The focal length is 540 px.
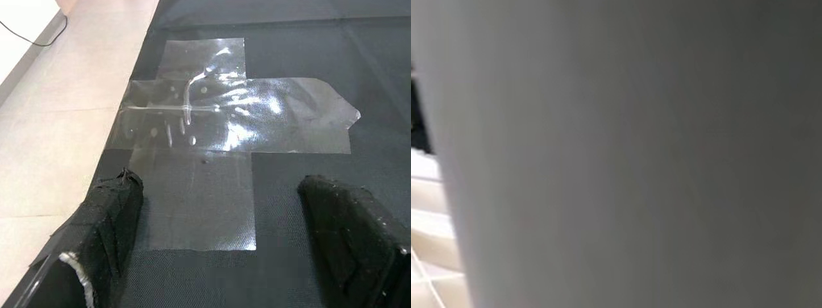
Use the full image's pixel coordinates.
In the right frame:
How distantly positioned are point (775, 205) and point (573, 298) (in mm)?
22

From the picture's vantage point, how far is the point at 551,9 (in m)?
0.045

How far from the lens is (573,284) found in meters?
0.052

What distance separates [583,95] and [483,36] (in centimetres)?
1.1

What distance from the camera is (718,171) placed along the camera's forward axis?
0.150 ft

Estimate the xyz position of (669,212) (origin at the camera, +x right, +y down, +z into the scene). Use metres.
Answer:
(0.005, 0.005, 0.047)

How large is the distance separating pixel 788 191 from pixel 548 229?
0.073 feet

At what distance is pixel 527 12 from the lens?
0.150ft

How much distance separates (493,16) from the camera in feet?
0.154

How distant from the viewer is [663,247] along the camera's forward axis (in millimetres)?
48

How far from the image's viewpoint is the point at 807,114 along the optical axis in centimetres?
4.4

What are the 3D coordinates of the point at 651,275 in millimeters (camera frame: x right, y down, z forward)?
(3, 12, 49)

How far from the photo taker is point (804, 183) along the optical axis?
1.79 inches
